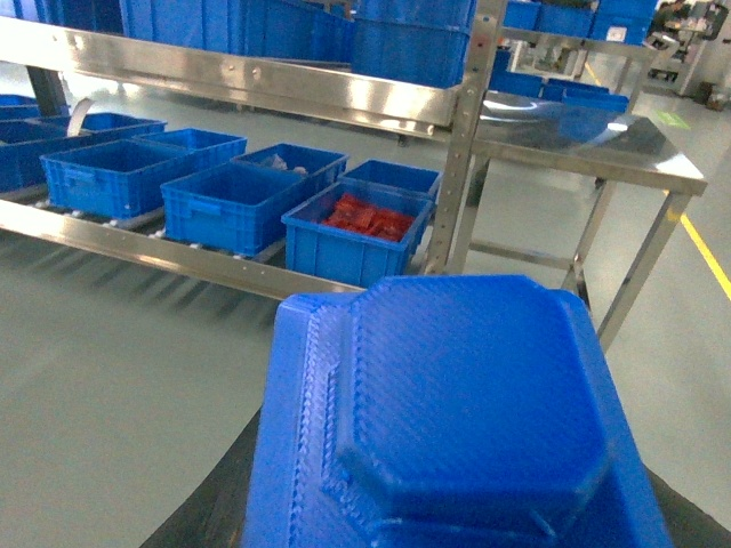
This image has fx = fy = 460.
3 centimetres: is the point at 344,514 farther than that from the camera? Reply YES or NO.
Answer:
YES
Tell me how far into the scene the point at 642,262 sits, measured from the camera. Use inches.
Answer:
around 46.5 inches
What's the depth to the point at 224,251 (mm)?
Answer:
around 1421 millimetres
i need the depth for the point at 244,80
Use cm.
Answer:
around 103.8 centimetres
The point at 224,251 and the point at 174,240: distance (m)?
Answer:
around 0.164 metres
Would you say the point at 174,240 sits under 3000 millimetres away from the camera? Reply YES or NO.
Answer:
YES
